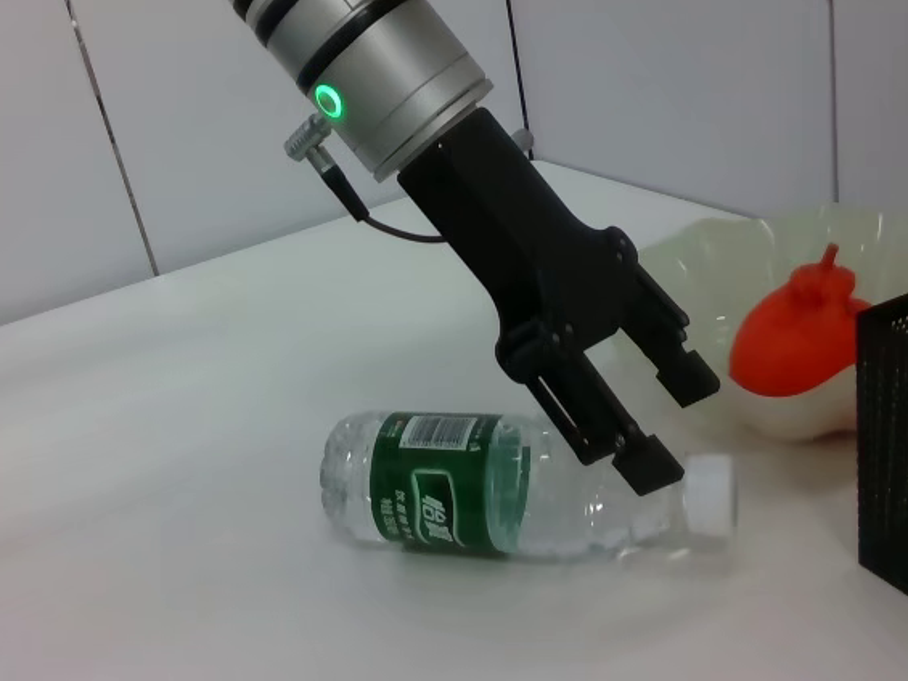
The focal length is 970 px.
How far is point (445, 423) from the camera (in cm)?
43.8
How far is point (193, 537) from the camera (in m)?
0.501
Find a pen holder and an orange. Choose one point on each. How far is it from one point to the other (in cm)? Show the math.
Pen holder: at (892, 440), depth ≈ 35.1 cm
Orange: at (796, 344), depth ≈ 46.6 cm
Difference across the image ≈ 3.1 cm
Depth difference = 46.6 - 35.1 = 11.5 cm
Distance = √(difference across the image² + depth difference²) = √(3.1² + 11.5²) = 11.9 cm
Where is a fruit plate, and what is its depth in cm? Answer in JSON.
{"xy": [723, 256], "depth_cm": 59.8}
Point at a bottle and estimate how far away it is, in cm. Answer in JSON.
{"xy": [482, 489], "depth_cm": 41.2}
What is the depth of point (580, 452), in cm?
35.8
